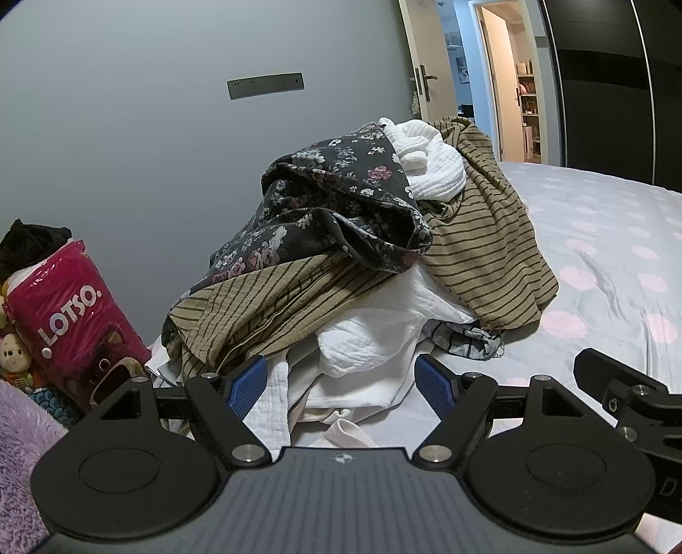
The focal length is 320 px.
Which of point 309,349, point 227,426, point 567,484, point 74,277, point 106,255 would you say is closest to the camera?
point 567,484

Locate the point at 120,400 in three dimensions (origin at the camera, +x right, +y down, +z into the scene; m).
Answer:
(-0.070, 0.034, 0.078)

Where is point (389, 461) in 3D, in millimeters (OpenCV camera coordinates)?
(9, 35, 60)

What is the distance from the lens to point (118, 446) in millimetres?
54

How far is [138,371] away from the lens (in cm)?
102.8

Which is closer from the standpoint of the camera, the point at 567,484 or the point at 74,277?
the point at 567,484

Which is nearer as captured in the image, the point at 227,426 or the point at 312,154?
the point at 227,426

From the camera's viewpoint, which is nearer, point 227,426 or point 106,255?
point 227,426

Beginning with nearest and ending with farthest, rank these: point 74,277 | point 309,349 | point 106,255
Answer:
point 309,349 → point 74,277 → point 106,255

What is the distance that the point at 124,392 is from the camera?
0.08 m

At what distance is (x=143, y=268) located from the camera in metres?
1.23

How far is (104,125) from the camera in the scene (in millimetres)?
939

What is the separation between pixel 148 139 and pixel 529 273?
4.819 feet

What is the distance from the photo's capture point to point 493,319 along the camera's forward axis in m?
0.36

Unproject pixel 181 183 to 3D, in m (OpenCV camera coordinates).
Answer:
(-0.742, -0.490, 1.276)

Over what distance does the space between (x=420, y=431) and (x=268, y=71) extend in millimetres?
1769

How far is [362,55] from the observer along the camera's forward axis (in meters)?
1.70

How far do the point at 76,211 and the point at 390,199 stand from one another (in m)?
1.34

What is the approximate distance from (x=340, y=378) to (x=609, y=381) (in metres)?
0.26

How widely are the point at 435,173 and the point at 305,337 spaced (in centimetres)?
26.0

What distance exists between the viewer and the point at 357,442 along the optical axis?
28.1 centimetres

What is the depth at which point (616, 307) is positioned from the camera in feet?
1.15

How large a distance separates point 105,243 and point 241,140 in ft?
2.68
